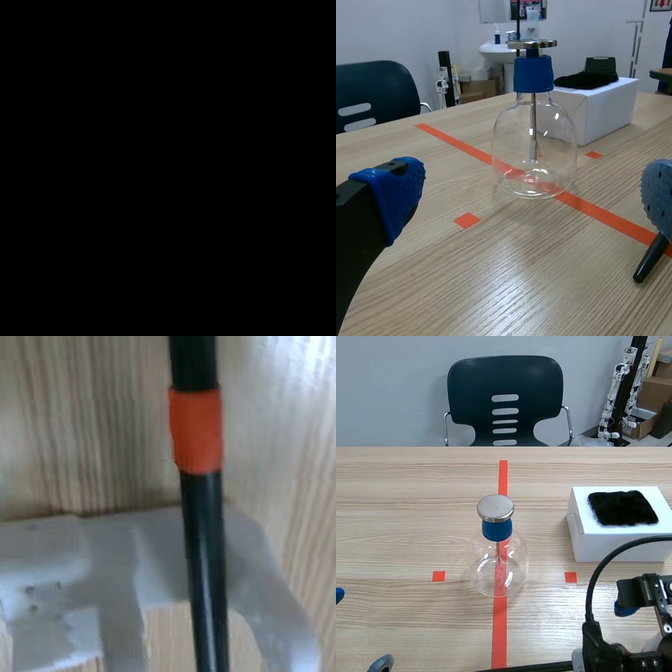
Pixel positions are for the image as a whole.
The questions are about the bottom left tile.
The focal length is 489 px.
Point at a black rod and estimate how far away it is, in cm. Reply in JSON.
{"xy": [188, 347], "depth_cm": 10.7}
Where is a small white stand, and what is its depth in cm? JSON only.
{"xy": [121, 590], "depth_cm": 13.6}
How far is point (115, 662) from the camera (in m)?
0.12
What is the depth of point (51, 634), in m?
0.16
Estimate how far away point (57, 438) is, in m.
0.14
